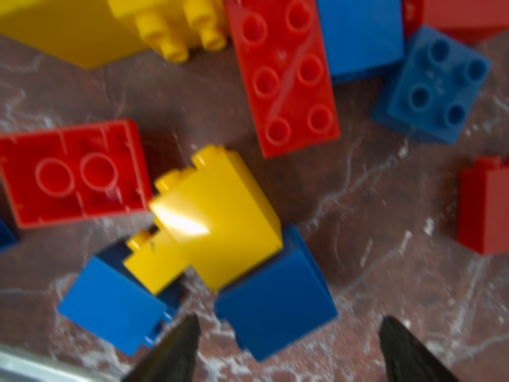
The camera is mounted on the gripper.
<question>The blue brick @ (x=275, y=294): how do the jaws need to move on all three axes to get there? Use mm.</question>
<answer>You'd move 3 millimeters left, 17 millimeters up and 0 millimeters forward.</answer>
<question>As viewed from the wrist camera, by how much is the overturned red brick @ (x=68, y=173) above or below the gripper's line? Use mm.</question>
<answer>Estimate: 56 millimeters up.</answer>
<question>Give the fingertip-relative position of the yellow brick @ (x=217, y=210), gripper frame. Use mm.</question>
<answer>23 millimeters left, 48 millimeters up and 7 millimeters forward, relative to the hand.</answer>
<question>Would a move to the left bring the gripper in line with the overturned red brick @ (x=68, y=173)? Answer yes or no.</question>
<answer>yes</answer>
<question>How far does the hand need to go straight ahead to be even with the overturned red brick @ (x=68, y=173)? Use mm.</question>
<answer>That'd be 20 millimeters.</answer>
